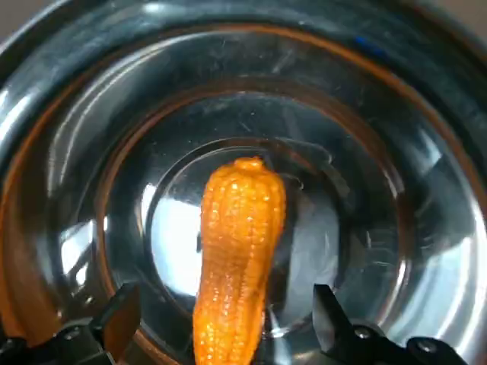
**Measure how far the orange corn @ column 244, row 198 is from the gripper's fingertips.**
49 mm

